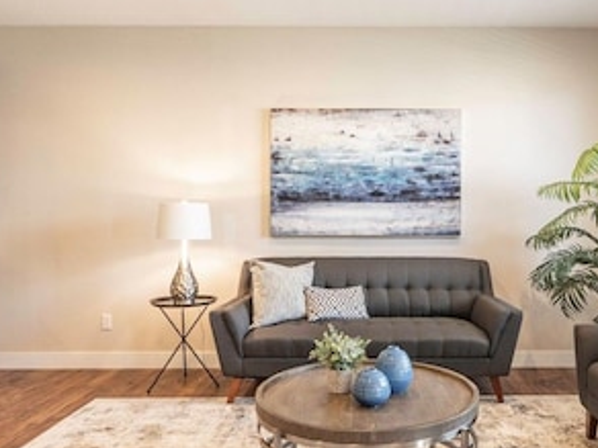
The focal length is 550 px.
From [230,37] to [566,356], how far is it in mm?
3626

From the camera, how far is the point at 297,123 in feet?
14.3

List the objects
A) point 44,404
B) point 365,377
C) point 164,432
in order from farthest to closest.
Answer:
1. point 44,404
2. point 164,432
3. point 365,377

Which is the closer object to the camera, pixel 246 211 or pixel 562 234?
pixel 562 234

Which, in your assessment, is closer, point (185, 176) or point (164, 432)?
point (164, 432)

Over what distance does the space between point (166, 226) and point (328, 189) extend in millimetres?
1212

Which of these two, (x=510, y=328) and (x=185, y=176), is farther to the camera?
(x=185, y=176)

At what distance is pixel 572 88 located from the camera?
4.12 metres

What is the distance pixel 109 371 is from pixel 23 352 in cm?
71

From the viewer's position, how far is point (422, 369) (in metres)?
2.51

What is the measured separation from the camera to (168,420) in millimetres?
3246

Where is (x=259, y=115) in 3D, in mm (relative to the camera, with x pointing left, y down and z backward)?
(274, -839, -4439)

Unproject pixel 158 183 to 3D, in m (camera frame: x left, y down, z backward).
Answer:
(1.05, -0.31, -4.55)

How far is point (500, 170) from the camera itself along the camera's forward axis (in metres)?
4.17

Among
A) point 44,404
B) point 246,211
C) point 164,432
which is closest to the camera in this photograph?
point 164,432

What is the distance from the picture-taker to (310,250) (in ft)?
14.4

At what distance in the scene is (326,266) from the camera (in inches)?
161

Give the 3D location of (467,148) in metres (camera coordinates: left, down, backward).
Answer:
(-1.34, -0.59, -4.21)

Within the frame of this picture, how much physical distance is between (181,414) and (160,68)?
8.68 ft

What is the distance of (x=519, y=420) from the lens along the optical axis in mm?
2955

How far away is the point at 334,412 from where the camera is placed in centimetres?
199

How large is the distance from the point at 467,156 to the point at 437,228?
61 centimetres

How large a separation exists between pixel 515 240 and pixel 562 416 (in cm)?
154
